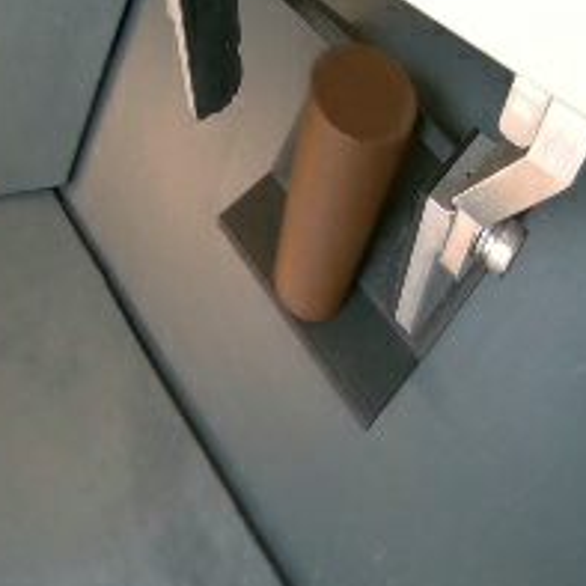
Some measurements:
Depth-wise, which is further back, the surface at column 245, row 135 or the surface at column 162, row 373?
=> The surface at column 162, row 373.
Can you tell how far the surface at column 388, row 489 is from the camera?
=> 10.6in.
What's the range from the camera to the surface at column 459, row 78?
=> 8.9in.
What depth does the camera see the surface at column 453, row 432 at?
=> 9.7in.
Is the surface at column 563, row 367 out past 4in from the camera?
=> Yes.
From the camera, how far is the surface at column 536, row 581?
=> 9.2in.
